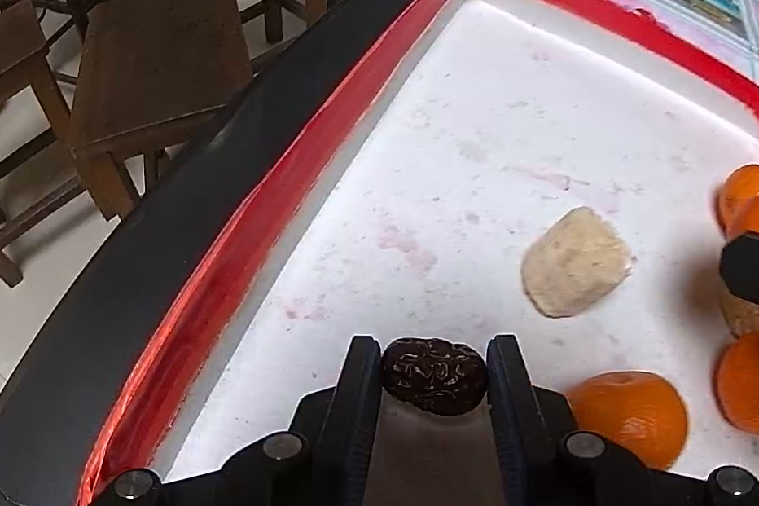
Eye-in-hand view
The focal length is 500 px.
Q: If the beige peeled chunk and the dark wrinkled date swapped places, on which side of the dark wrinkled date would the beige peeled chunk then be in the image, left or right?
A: Left
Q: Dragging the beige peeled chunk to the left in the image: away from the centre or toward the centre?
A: Toward the centre
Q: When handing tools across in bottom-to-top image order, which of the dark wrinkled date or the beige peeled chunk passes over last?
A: The beige peeled chunk
